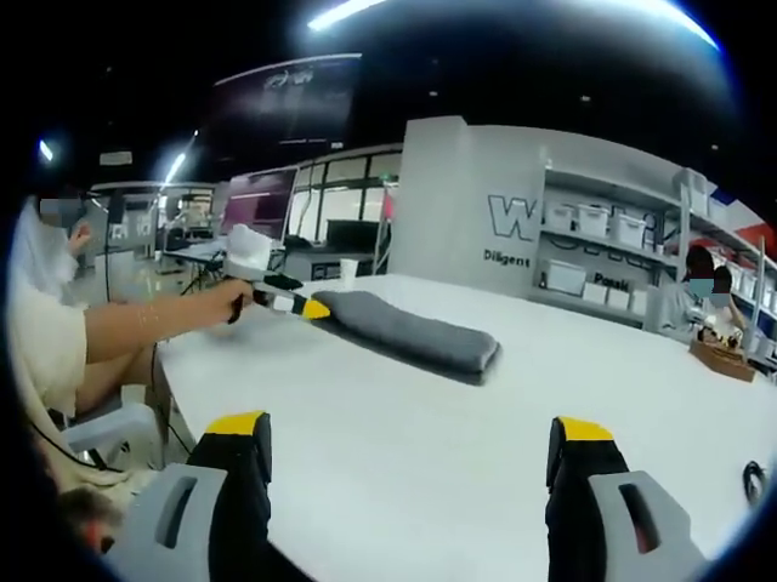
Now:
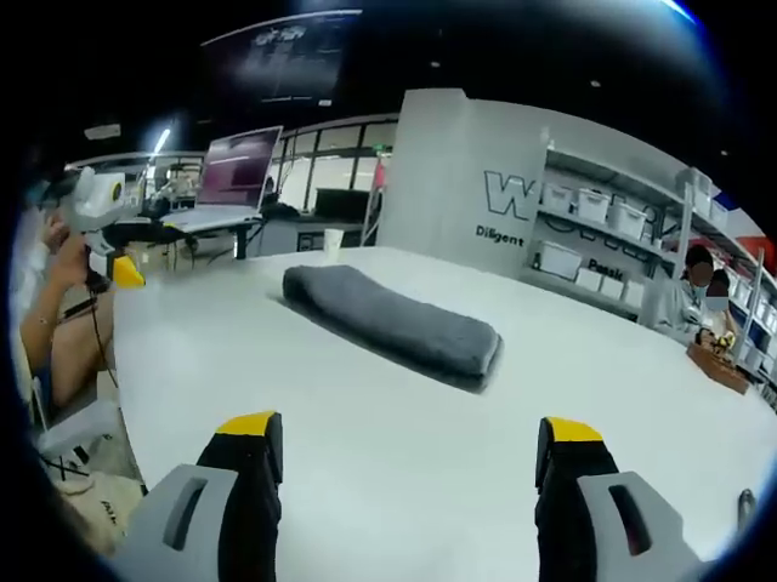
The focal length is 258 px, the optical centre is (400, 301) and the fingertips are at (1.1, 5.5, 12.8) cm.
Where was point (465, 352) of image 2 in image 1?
[467, 354]
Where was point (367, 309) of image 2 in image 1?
[383, 325]
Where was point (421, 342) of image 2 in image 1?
[430, 349]
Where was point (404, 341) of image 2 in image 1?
[416, 348]
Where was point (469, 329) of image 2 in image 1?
[471, 337]
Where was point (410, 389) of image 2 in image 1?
[422, 384]
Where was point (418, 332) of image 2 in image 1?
[427, 341]
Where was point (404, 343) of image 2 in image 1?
[416, 350]
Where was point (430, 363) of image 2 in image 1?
[438, 364]
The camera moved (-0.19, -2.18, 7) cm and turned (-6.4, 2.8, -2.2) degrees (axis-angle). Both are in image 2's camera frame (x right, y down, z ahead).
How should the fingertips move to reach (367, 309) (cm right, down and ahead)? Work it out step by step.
Same point in image 1: (383, 325)
Lens distortion: small
Corrected for the turn = (383, 325) rotated by (6.4, -2.8, 2.2) degrees = (370, 295)
Shift in y = 295 - 309 = -14 px
Pixels from centre = 295 - 301 = -6 px
Depth = (focal length * move down - pixels from centre * move ahead) / shift = (258 * (-2.18) - (-6) * 7) / (-14) = (-562.44 - (-42)) / (-14) = -520.44 / (-14) = 37.2 cm
Right of the camera ≈ -4.8 cm
Down from the camera ≈ 1.3 cm
Offset = (right, down, depth) - fingertips = (-4.8, 1.3, 37.2) - (1.1, 5.5, 12.8) = (-5.9, -4.2, 24.4) cm
If I closed now, would that point be between the fingertips? no
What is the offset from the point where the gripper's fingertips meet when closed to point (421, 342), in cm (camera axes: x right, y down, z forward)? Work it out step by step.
Same point in image 1: (430, 349)
Lens distortion: small
Corrected for the turn = (430, 349) rotated by (6.4, -2.8, 2.2) degrees = (416, 320)
Shift in y = 320 - 342 = -22 px
Pixels from centre = 320 - 301 = 19 px
Depth = (focal length * move down - pixels from centre * move ahead) / shift = (258 * (-2.18) - 19 * 7) / (-22) = (-562.44 - 133) / (-22) = -695.44 / (-22) = 31.6 cm
Right of the camera ≈ 2.6 cm
Down from the camera ≈ 5.2 cm
Offset = (right, down, depth) - fingertips = (2.6, 5.2, 31.6) - (1.1, 5.5, 12.8) = (1.5, -0.3, 18.8) cm
If I closed now, would that point be between the fingertips? no
